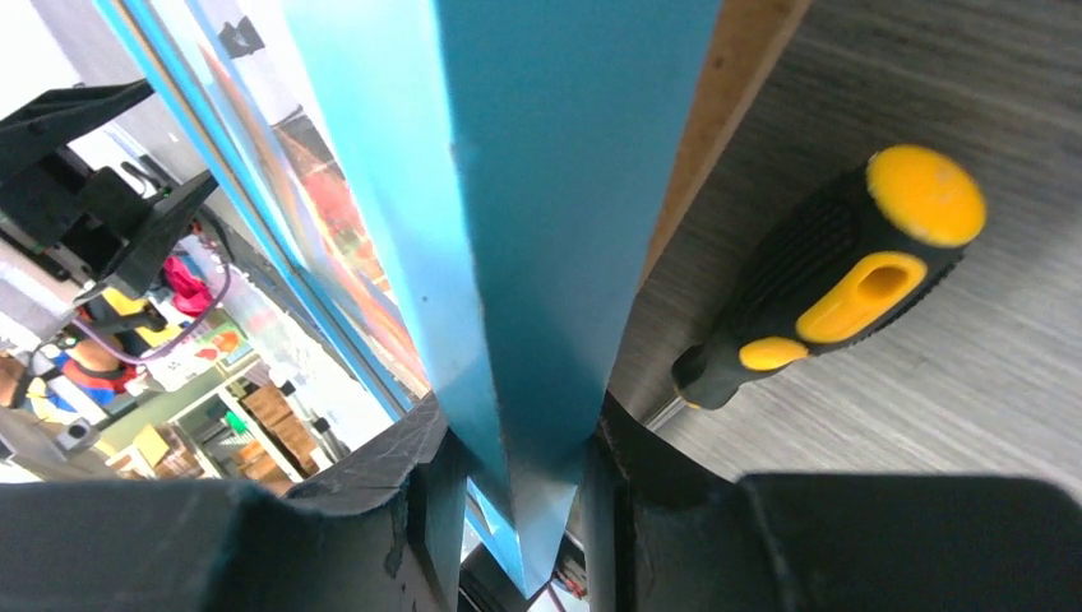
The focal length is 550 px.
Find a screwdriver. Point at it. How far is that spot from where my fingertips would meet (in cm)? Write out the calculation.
Where the fingertips would meet: pixel (523, 380), depth: about 14.9 cm
Screwdriver: pixel (865, 245), depth: about 9.6 cm
Forward = object depth - fingertip depth = 9.6 - 14.9 = -5.3 cm
Right of the fingertips: about 6.1 cm
Down from the fingertips: about -3.0 cm
Total distance = sqrt(forward^2 + right^2 + down^2) = sqrt((-5.3)^2 + 6.1^2 + (-3.0)^2) = 8.6 cm
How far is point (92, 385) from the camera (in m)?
0.993
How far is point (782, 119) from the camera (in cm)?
12.0
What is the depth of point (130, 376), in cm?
103.8
